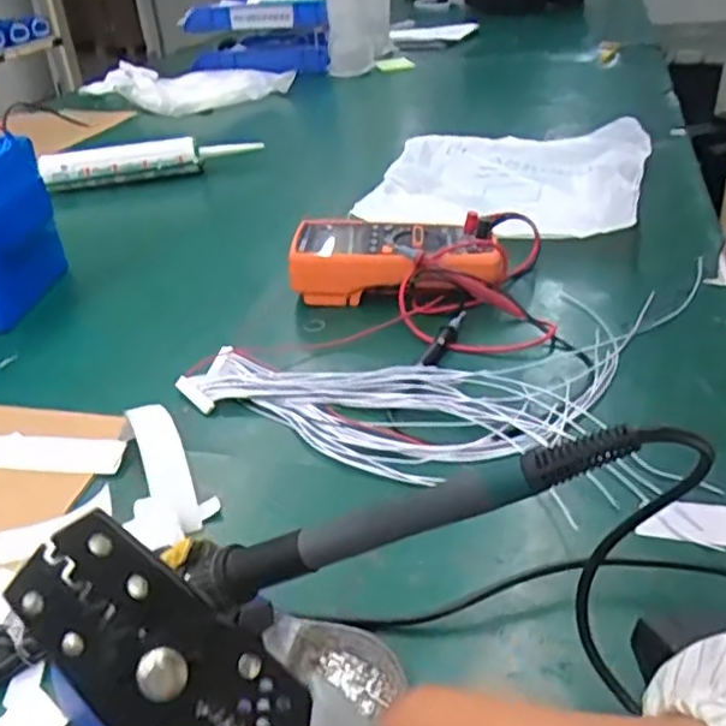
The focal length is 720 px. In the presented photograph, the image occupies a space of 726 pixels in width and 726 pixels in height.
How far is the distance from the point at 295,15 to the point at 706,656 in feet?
4.361

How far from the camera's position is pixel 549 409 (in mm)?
484

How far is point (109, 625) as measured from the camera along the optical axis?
174mm

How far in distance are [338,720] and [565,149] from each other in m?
0.796

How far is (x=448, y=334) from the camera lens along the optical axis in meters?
0.571

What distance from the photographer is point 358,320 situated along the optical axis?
62.2cm

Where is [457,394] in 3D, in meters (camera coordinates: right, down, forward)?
(0.065, 0.022, 0.503)

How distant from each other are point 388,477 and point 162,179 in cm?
64.9

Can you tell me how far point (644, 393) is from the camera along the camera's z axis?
517 millimetres

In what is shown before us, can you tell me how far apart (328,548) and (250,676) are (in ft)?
0.253

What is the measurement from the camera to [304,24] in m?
1.334

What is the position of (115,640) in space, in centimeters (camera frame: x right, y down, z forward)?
(-6.0, 6.8, 17.5)

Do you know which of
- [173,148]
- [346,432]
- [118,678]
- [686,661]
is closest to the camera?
[118,678]

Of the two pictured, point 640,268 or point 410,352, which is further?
point 640,268

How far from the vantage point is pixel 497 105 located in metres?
1.247

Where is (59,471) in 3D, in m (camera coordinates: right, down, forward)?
(-0.200, 0.072, 0.468)

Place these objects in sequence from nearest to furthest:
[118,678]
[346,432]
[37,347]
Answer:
[118,678]
[346,432]
[37,347]

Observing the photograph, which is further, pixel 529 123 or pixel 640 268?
pixel 529 123

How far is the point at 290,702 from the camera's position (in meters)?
0.184

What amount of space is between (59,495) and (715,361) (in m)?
0.459

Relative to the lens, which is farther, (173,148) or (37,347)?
(173,148)

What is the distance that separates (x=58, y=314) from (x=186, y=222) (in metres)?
0.272

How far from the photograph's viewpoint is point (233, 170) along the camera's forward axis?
0.964 m
